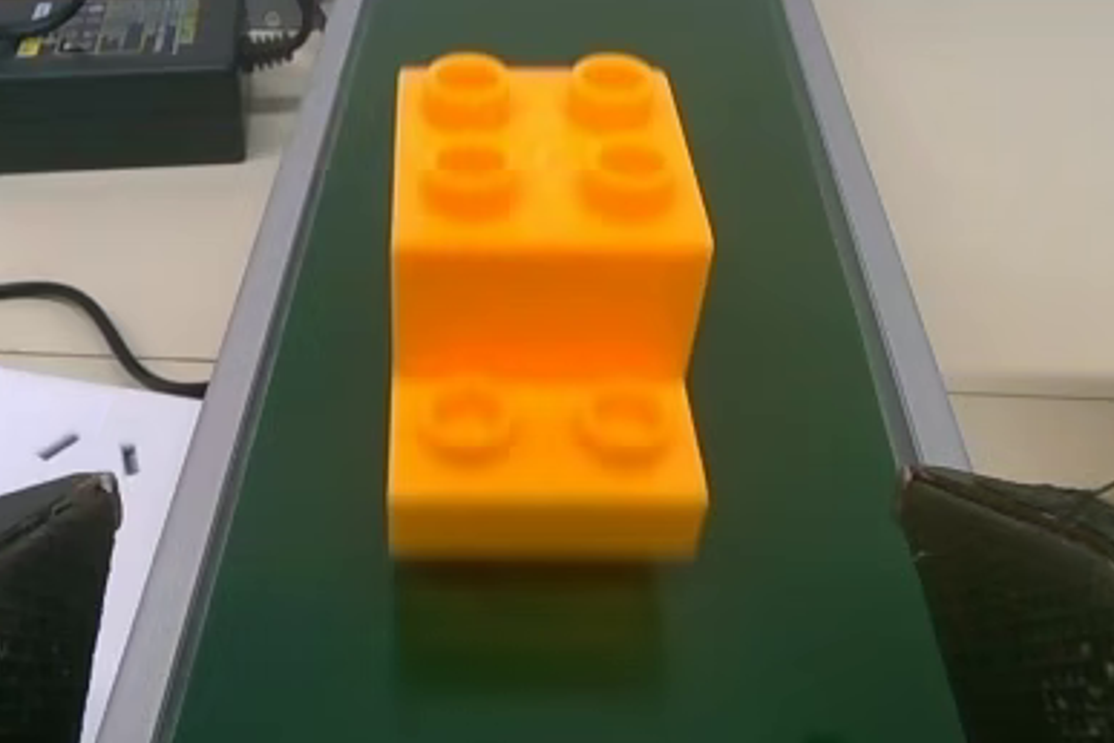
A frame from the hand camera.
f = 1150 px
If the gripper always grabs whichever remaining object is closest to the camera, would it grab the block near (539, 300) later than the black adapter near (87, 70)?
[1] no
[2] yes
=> 1
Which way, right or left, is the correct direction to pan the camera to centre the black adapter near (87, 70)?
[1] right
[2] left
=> 2
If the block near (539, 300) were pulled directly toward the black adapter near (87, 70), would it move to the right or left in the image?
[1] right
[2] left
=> 2
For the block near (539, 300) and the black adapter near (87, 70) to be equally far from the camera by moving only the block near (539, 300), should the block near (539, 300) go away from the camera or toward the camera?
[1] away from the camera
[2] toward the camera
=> 1
